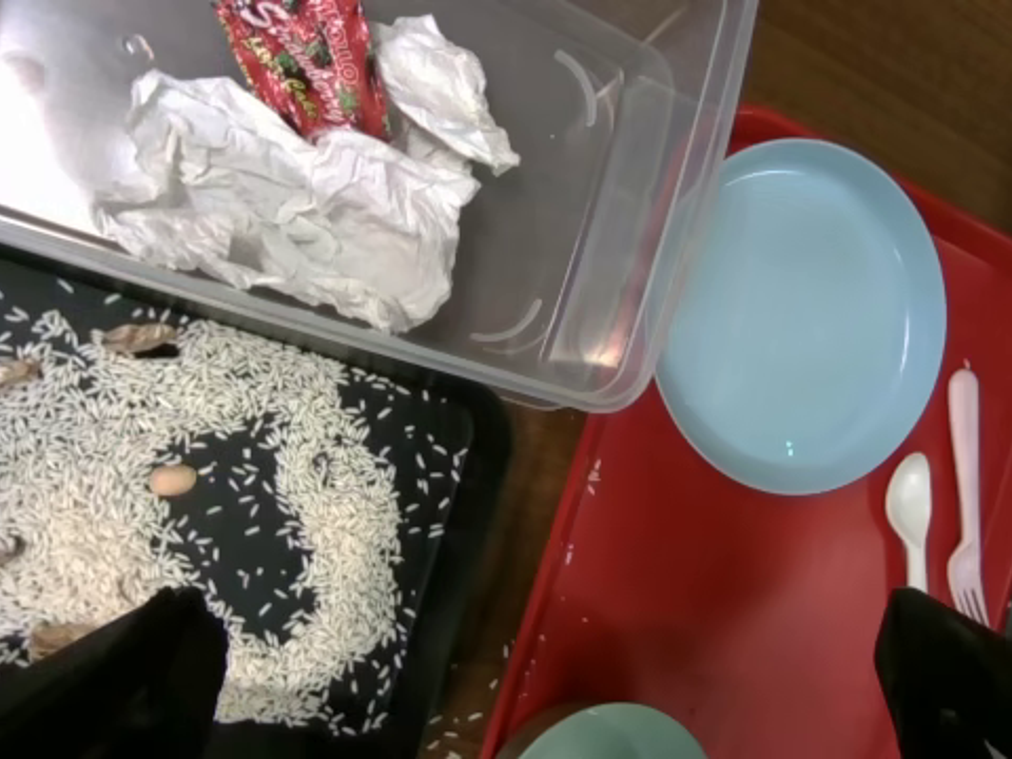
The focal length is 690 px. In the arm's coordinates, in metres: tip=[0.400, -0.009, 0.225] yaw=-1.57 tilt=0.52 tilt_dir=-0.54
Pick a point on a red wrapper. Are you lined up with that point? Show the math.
Red wrapper: at (300, 53)
Where the gripper would land: (406, 445)
Offset right in the image ≈ -0.045 m
Offset up in the image ≈ 0.160 m
Image right, in the arm's axes = (cos(yaw), sin(yaw)) = (cos(-1.57), sin(-1.57)) = (0.001, -1.000)
Image up, in the arm's axes = (-sin(yaw), cos(yaw)) = (1.000, 0.001)
Move = offset right × image right + offset up × image up = -0.045 × (0.001, -1.000) + 0.160 × (1.000, 0.001) = (0.160, 0.045) m
Target = tip + move = (0.400, -0.009) + (0.160, 0.045) = (0.560, 0.036) m
Length of the move = √(0.160² + 0.045²) = 0.166 m
Lined up (within 0.02 m)? 0.166 ≥ 0.02, so no
